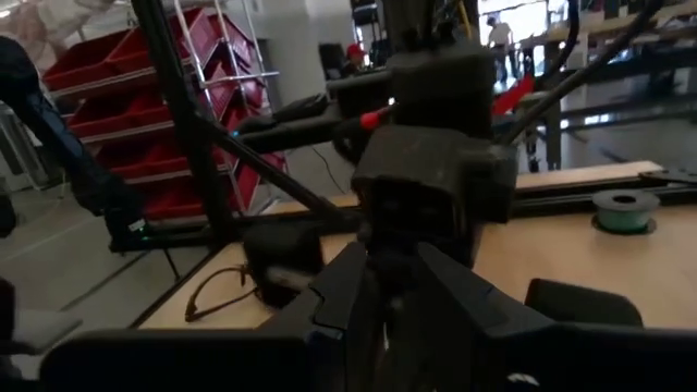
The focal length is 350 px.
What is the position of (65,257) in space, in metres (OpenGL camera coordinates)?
(-1.996, -0.420, -2.463)

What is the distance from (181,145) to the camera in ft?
1.956

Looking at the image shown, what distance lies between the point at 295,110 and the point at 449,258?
1.006m

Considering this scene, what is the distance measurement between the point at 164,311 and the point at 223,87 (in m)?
2.014

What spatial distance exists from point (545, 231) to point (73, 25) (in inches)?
106.64

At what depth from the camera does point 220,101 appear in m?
2.146

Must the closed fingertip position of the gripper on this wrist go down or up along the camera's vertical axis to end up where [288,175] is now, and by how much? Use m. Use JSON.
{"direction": "up", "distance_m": 0.056}

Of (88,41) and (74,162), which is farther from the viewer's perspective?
(88,41)

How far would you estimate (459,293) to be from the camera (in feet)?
0.235

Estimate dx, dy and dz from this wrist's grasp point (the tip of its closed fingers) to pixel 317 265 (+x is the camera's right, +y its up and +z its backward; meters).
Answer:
(-0.030, -0.023, -0.110)

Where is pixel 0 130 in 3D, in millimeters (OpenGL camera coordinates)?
(-3295, 642, -3309)

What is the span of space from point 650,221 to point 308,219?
49.6cm

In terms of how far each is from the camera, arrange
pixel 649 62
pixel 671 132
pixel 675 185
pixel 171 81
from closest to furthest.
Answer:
1. pixel 675 185
2. pixel 171 81
3. pixel 649 62
4. pixel 671 132

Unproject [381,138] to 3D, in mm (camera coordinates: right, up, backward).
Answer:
(16, 29, -174)

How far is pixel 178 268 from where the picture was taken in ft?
2.008

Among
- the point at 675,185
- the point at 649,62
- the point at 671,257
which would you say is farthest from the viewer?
the point at 649,62

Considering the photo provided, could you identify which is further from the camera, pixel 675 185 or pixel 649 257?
pixel 675 185

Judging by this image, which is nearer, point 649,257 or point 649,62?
point 649,257

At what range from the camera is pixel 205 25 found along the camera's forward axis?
2146mm

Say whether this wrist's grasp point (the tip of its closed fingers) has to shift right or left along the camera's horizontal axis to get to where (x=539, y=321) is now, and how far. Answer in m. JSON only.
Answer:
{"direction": "right", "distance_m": 0.022}

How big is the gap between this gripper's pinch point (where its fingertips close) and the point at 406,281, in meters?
0.086

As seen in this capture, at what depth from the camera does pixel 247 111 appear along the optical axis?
2.409 meters

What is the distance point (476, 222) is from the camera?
16.9 cm

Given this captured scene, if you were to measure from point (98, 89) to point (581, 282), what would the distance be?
95.08 inches

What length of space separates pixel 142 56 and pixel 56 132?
1.584 m

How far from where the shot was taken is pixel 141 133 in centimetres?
206.0

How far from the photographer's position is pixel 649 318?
310 mm
